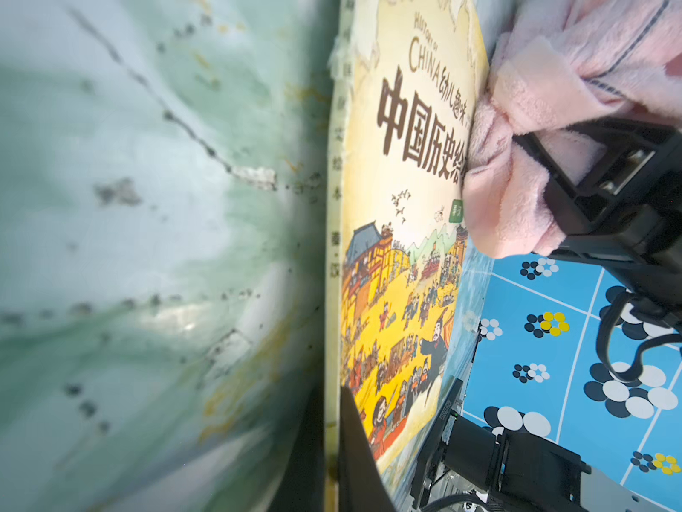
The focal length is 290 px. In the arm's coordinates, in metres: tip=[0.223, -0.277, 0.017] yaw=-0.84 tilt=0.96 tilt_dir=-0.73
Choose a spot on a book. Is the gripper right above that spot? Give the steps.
Book: pixel (409, 59)
Spot straight below the gripper: (321, 400)
Offset right in the picture ≈ 0.044 m
Offset up in the picture ≈ 0.098 m
Picture right, in the arm's axes = (cos(yaw), sin(yaw)) = (cos(-0.84), sin(-0.84)) = (0.667, -0.745)
Picture up, in the arm's axes = (-sin(yaw), cos(yaw)) = (0.745, 0.667)
Move = offset right × picture right + offset up × picture up = 0.044 × (0.667, -0.745) + 0.098 × (0.745, 0.667) = (0.102, 0.033) m
New position = tip + move = (0.223, -0.277) + (0.102, 0.033) = (0.325, -0.244) m
Length of the move = √(0.102² + 0.033²) = 0.107 m
Lined up (within 0.02 m)? 0.107 ≥ 0.02, so no
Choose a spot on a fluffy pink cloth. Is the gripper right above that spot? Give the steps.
Fluffy pink cloth: pixel (588, 59)
Spot straight below the gripper: (321, 400)
Offset right in the picture ≈ 0.158 m
Offset up in the picture ≈ 0.108 m
Picture right, in the arm's axes = (cos(yaw), sin(yaw)) = (cos(-0.84), sin(-0.84)) = (0.667, -0.745)
Picture up, in the arm's axes = (-sin(yaw), cos(yaw)) = (0.745, 0.667)
Move = offset right × picture right + offset up × picture up = 0.158 × (0.667, -0.745) + 0.108 × (0.745, 0.667) = (0.186, -0.046) m
New position = tip + move = (0.223, -0.277) + (0.186, -0.046) = (0.409, -0.323) m
Length of the move = √(0.186² + (-0.046)²) = 0.192 m
Lined up (within 0.02 m)? 0.192 ≥ 0.02, so no
